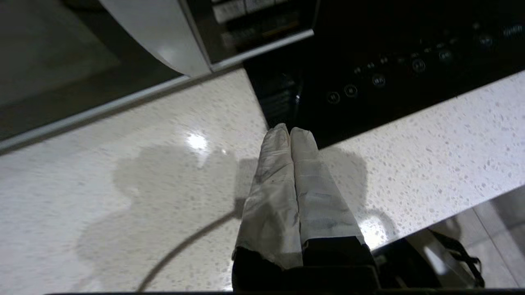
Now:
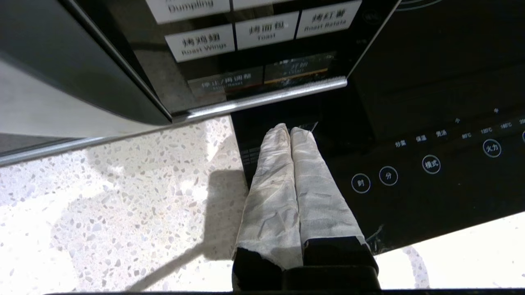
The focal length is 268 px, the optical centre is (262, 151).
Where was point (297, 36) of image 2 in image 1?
[276, 1]
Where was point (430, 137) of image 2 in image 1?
[376, 64]
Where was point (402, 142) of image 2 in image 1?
[358, 69]
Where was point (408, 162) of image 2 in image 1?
[363, 81]
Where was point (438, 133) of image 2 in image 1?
[381, 60]
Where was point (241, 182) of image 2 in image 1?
[256, 108]
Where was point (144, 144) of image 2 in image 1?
[192, 93]
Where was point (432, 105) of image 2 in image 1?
[376, 44]
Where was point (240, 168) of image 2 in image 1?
[254, 99]
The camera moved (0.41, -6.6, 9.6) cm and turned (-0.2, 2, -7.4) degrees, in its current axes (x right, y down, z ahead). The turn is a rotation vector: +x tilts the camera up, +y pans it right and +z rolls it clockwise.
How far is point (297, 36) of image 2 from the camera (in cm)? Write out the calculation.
In image 1: (276, 1)
Lens distortion: small
Without the rotation = (276, 1) rotated by (0.2, -2, 7.4) degrees = (286, 3)
Disparity in y = 3 - 36 = -33 px
Pixels from centre = 3 - 151 = -148 px
Depth = (focal length * move down - pixels from centre * move ahead) / disparity = (268 * (-6.6) - (-148) * 9.6) / (-33) = (-1768.8 - (-1420.8)) / (-33) = -348 / (-33) = 10.5 cm
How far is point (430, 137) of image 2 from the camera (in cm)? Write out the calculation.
In image 1: (376, 64)
Lens distortion: small
Without the rotation = (376, 64) rotated by (0.2, -2, 7.4) degrees = (375, 79)
Disparity in y = 79 - 137 = -58 px
Pixels from centre = 79 - 151 = -72 px
Depth = (focal length * move down - pixels from centre * move ahead) / disparity = (268 * (-6.6) - (-72) * 9.6) / (-58) = (-1768.8 - (-691.2)) / (-58) = -1077.6 / (-58) = 18.6 cm
